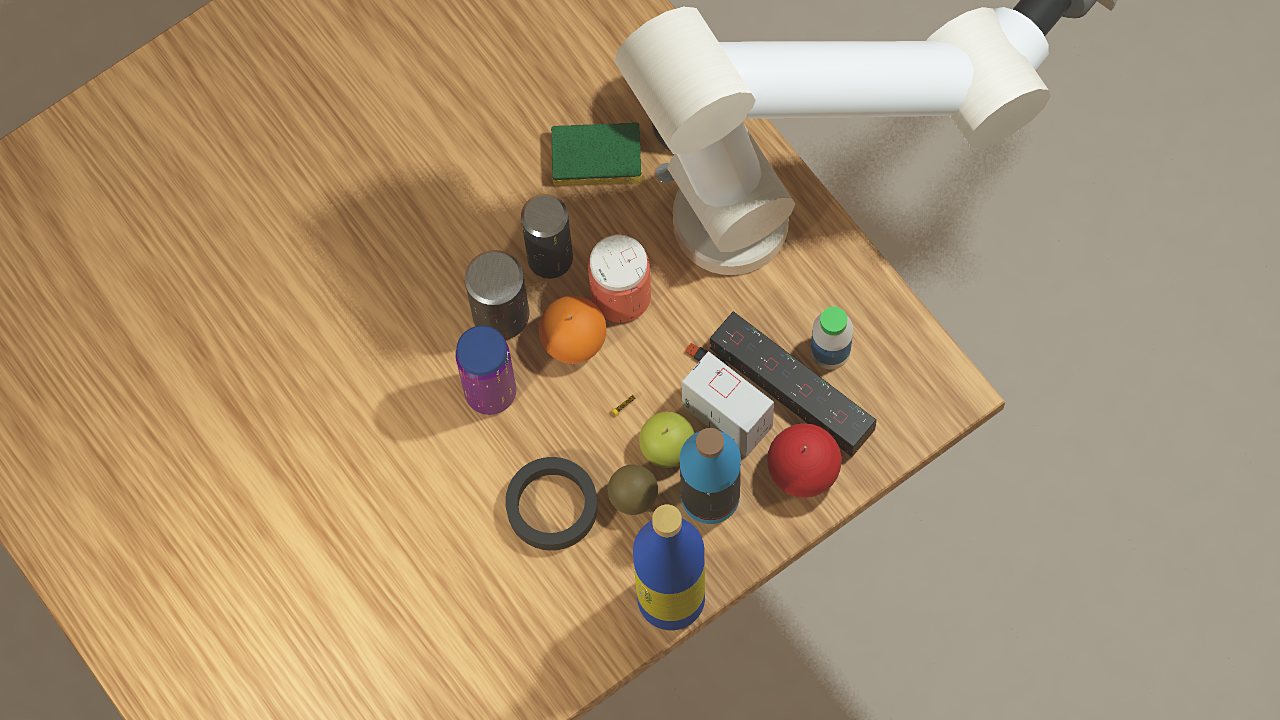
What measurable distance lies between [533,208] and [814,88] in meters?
0.421

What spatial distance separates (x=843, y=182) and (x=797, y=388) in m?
1.158

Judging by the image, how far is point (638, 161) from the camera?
347.4 cm

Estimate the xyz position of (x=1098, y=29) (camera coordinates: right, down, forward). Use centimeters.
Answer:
(70.1, -50.6, 454.8)

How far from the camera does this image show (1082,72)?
14.842ft

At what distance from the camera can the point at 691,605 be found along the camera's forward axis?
10.621 feet

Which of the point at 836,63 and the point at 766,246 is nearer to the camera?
the point at 836,63

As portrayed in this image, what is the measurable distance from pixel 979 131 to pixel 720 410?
0.429 m

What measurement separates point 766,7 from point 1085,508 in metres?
0.925

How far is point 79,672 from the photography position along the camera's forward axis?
166.92 inches

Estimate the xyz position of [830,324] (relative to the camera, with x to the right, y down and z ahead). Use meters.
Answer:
(0.213, -0.040, 3.316)

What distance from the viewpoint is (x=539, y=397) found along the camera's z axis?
3.404 metres

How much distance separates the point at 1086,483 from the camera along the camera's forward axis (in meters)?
4.300

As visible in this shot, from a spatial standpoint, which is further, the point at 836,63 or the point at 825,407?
the point at 825,407

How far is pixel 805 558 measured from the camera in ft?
14.014

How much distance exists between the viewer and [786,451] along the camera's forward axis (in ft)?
10.821

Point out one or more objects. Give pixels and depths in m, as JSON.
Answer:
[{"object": "can", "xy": [497, 292], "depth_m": 3.318}]

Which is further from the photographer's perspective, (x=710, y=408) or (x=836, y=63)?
(x=710, y=408)
